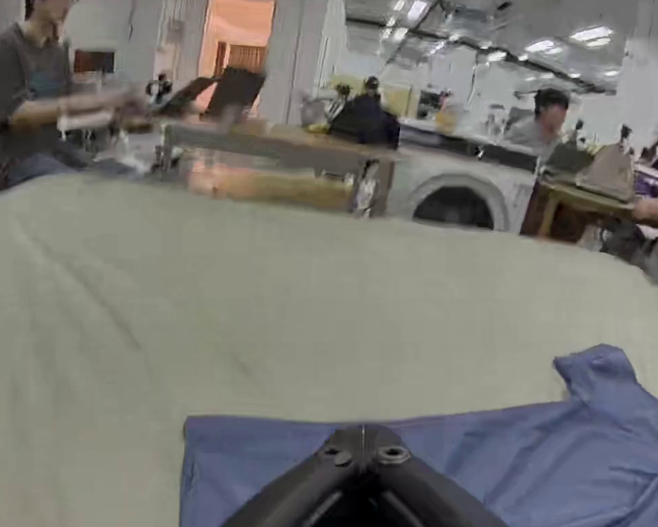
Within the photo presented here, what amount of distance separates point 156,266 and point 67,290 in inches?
6.35

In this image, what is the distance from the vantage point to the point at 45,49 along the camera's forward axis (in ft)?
3.53

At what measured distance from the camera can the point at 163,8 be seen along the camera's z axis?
4.73 metres

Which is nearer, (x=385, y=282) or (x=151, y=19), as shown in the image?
(x=385, y=282)

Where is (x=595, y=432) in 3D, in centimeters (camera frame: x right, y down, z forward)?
(32.1, 21.0, 37.1)

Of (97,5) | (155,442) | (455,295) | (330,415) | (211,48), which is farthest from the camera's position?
(211,48)

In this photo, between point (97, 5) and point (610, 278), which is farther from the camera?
point (97, 5)

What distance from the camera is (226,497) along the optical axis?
0.28 metres

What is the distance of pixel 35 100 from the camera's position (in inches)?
42.33

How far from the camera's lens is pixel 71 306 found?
462 mm

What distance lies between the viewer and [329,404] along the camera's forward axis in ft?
1.31

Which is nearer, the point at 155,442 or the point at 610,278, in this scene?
the point at 155,442

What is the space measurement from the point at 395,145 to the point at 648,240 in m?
1.21

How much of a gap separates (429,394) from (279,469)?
0.21 meters

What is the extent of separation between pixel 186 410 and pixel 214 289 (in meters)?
0.26

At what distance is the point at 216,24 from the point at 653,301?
21.888 feet

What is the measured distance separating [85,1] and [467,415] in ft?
20.20

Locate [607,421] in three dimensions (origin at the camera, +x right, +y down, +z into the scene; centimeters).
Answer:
(35.3, 20.7, 38.7)

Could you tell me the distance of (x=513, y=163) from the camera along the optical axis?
1.39 metres

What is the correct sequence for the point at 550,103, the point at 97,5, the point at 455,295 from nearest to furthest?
the point at 455,295 < the point at 550,103 < the point at 97,5

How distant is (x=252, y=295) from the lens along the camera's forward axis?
0.59 m

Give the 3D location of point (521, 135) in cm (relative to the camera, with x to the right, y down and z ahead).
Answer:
(116.7, -78.2, 209.0)

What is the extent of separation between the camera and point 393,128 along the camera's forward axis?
1.35 m
